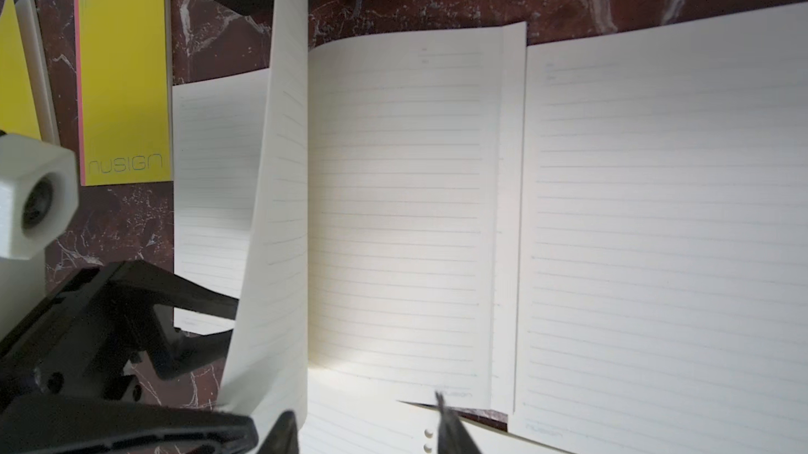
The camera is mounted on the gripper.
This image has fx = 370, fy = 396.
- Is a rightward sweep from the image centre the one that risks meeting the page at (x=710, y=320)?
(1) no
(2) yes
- 2
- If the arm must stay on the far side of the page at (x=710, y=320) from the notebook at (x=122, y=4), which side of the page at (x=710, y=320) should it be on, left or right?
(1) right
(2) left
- 1
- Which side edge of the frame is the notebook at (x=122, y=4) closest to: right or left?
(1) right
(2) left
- 2
